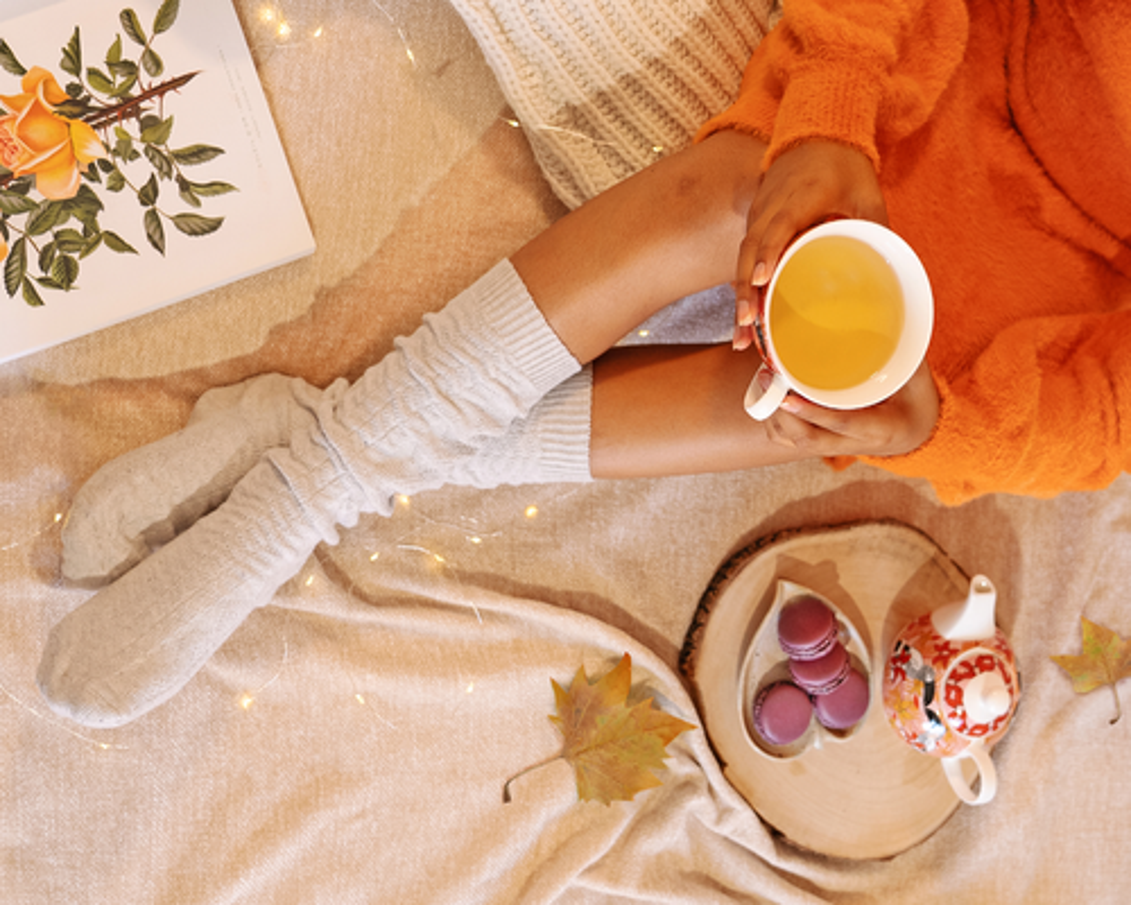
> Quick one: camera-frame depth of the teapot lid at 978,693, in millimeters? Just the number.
927
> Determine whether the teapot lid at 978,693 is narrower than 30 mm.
no
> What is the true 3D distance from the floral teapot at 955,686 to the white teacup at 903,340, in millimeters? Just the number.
395
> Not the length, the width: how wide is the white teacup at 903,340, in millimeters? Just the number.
101
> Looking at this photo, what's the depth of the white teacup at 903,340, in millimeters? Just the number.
662
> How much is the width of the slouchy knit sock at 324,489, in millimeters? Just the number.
96
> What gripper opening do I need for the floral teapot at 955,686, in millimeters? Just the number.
114
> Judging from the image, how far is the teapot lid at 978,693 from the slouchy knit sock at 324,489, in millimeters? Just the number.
557
